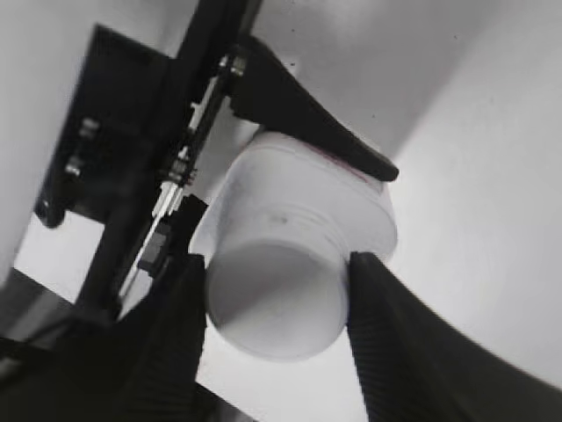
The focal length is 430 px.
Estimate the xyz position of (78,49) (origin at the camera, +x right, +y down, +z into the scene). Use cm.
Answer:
(-3.3, -2.4, 7.0)

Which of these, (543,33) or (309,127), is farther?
(543,33)

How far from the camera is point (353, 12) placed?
0.198 m

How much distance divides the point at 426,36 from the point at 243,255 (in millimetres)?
143

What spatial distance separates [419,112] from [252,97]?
0.101 meters

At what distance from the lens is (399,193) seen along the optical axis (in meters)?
0.223

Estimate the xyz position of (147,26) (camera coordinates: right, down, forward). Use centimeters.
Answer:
(-6.9, -8.5, 22.0)

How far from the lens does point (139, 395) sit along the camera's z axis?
6.5cm

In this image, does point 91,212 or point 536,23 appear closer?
point 91,212

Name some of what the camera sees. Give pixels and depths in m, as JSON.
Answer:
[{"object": "cap", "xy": [277, 294], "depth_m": 0.109}]

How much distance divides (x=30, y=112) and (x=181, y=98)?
0.213ft

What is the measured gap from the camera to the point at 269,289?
10.9 centimetres

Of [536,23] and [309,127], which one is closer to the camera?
[309,127]

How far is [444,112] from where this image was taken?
0.204 meters

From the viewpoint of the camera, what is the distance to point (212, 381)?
29.9 cm

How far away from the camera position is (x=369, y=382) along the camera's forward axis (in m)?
0.100

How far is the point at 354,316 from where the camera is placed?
11.1cm

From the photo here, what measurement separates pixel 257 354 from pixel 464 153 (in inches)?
5.78
